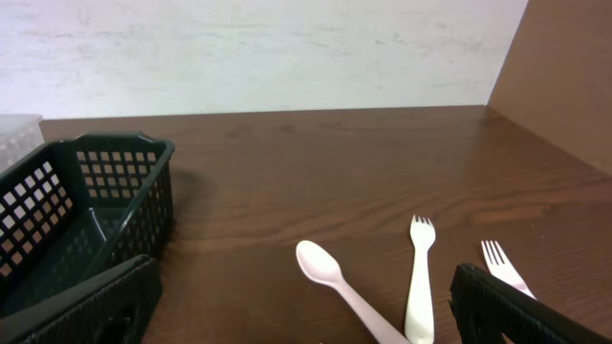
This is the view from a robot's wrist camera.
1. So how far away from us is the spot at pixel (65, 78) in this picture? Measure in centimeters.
50.1 cm
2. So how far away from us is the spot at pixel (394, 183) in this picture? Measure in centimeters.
41.7 cm
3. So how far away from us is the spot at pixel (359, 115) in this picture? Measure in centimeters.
60.8 cm
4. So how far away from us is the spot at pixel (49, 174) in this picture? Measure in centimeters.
29.4 cm
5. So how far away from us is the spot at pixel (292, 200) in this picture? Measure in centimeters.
38.1 cm
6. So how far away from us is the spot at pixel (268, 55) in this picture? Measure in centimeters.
54.1 cm
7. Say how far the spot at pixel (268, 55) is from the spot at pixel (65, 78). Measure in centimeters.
33.3 cm
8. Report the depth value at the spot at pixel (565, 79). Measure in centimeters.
52.5 cm
